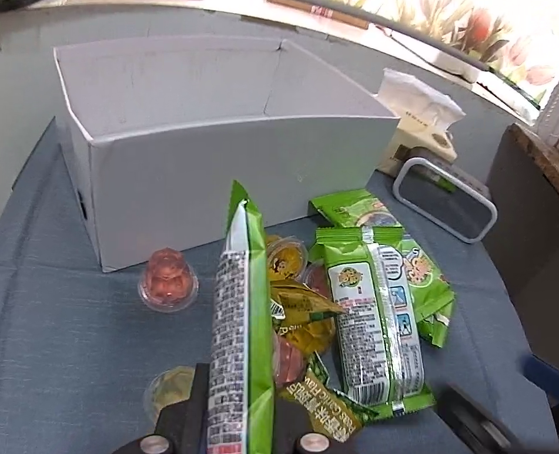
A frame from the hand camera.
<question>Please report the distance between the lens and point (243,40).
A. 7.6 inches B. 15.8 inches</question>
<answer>B</answer>
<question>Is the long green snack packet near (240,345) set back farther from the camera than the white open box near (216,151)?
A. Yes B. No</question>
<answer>B</answer>
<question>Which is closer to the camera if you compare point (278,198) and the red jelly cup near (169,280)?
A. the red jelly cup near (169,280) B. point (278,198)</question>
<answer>A</answer>
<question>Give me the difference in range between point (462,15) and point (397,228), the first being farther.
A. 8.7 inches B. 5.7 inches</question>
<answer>A</answer>
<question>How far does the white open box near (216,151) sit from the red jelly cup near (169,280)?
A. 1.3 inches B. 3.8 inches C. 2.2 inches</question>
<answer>B</answer>
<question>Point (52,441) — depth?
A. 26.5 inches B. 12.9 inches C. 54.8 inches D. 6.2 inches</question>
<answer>D</answer>
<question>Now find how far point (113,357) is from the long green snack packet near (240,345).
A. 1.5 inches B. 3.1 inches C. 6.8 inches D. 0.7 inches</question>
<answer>C</answer>
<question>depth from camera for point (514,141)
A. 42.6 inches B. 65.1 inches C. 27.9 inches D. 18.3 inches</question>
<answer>C</answer>
